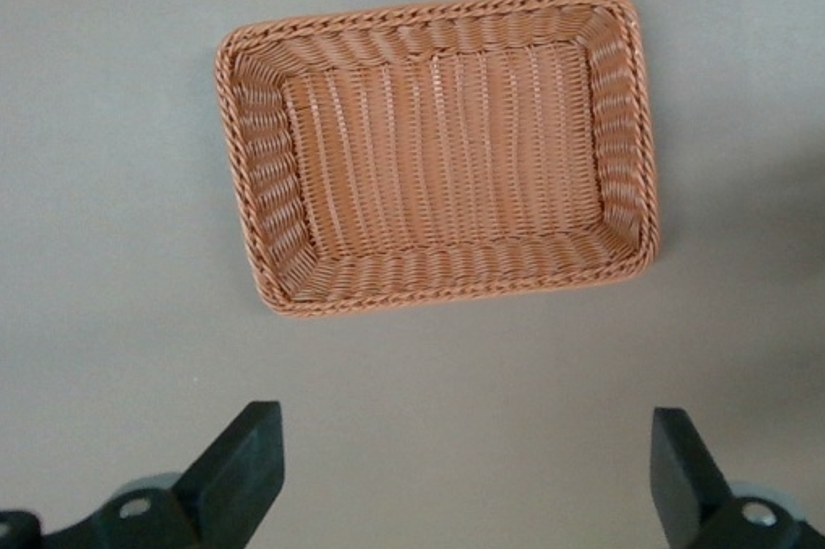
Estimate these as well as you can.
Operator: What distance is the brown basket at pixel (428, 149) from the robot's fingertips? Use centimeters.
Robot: 43.5
